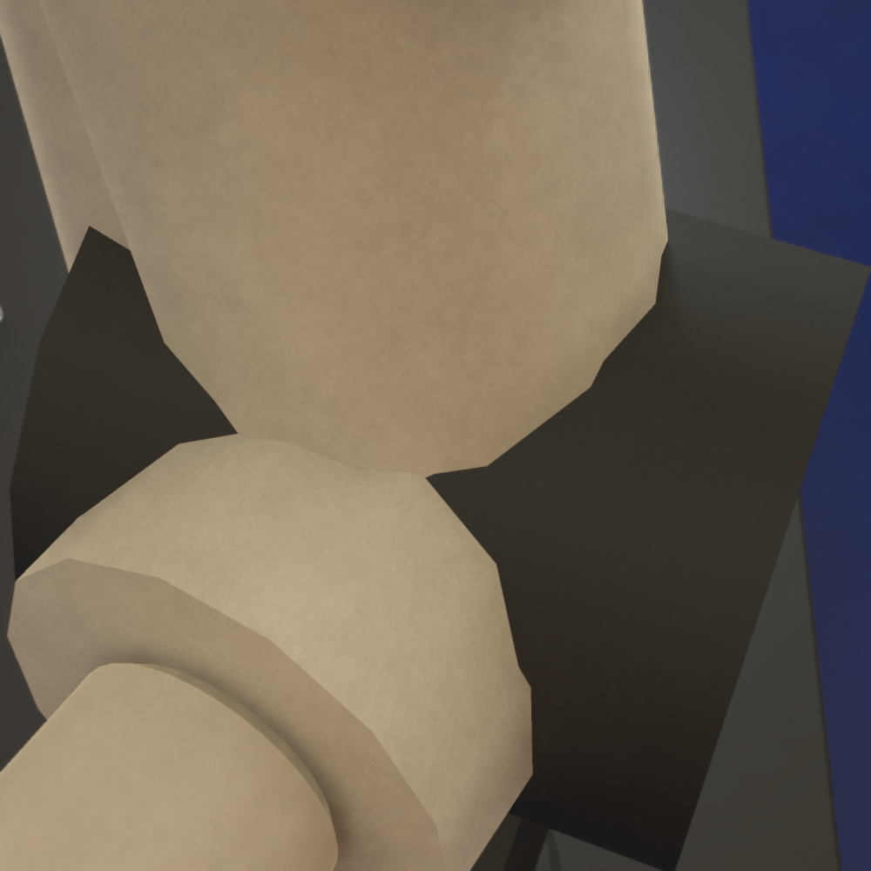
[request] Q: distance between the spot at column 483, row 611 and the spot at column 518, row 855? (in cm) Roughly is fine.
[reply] 25 centimetres.
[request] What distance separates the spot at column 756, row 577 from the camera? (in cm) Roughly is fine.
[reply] 24 centimetres.
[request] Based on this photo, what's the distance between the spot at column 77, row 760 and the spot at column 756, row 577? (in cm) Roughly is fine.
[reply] 10 centimetres.
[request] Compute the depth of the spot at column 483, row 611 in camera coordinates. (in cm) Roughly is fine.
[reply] 24 centimetres.
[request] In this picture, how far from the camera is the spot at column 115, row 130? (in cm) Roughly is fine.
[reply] 22 centimetres.
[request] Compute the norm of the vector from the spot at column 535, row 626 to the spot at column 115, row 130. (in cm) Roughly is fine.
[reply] 9 centimetres.
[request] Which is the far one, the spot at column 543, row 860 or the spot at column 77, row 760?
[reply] The spot at column 543, row 860.
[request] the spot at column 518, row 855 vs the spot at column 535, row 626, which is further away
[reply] The spot at column 518, row 855.
